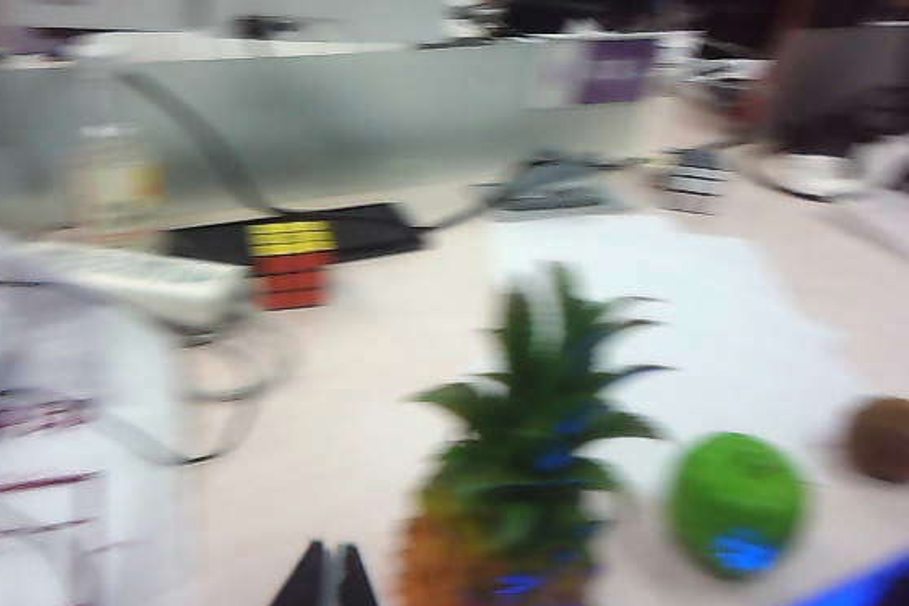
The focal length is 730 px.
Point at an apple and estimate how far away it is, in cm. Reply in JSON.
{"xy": [738, 504], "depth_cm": 40.8}
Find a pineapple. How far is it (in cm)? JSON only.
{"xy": [496, 584], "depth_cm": 31.9}
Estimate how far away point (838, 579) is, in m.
0.447
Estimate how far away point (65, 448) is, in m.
0.450
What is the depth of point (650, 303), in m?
0.695
